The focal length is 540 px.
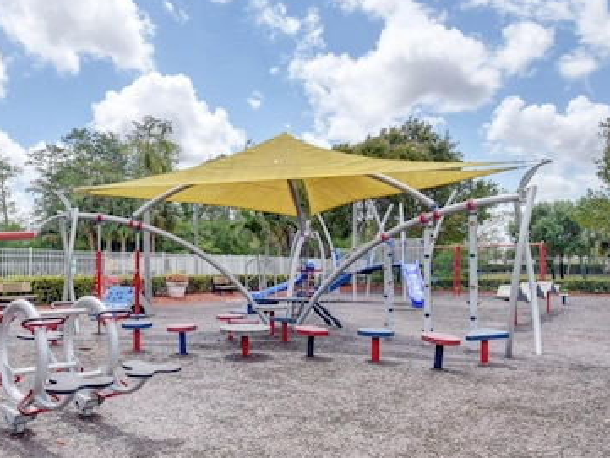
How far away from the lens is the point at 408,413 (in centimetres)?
475

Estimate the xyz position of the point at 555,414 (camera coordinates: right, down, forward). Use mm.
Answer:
(2062, 1575, 4846)

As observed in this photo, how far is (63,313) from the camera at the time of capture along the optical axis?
3.93m

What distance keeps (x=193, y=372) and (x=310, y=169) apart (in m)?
3.89

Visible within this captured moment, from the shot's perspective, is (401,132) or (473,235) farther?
(401,132)

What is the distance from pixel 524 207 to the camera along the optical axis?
809 centimetres

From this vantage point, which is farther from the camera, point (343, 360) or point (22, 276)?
point (22, 276)

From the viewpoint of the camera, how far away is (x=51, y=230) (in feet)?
105

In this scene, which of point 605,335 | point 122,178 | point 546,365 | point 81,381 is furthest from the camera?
point 122,178

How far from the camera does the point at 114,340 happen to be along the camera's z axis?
3.97 m

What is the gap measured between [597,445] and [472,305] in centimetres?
400

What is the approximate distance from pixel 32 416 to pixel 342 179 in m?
8.52

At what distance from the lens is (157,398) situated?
4.95 m

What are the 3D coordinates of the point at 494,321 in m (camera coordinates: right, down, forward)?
(4.35, 2.22, 13.51)

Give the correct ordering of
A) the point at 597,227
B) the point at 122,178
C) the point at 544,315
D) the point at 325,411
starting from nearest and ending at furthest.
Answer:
1. the point at 325,411
2. the point at 544,315
3. the point at 597,227
4. the point at 122,178

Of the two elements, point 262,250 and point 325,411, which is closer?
point 325,411

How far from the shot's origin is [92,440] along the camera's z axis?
144 inches

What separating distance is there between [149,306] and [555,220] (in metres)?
47.6

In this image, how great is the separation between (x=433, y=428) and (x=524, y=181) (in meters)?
5.36

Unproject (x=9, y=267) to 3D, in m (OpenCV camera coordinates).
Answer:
(-9.11, 1.17, 15.53)

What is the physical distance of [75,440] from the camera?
3633 millimetres

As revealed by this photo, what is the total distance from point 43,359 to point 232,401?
201 centimetres

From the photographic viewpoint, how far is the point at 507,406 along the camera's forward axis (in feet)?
16.7
